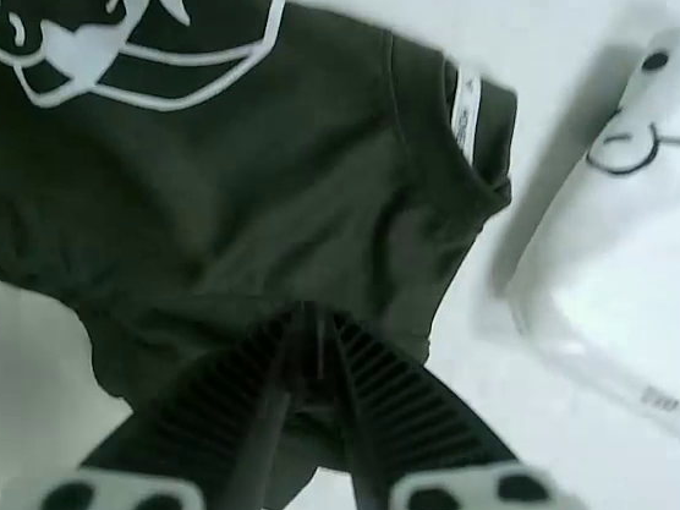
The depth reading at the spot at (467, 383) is 25.5 cm.
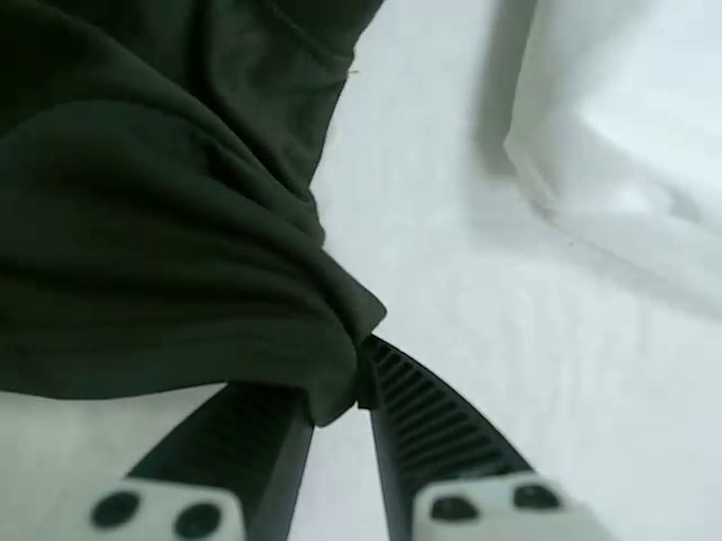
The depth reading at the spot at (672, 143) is 12.4 cm.
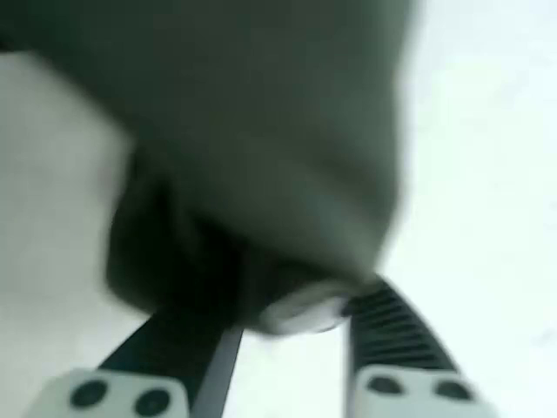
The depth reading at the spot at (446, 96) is 10.1 cm.
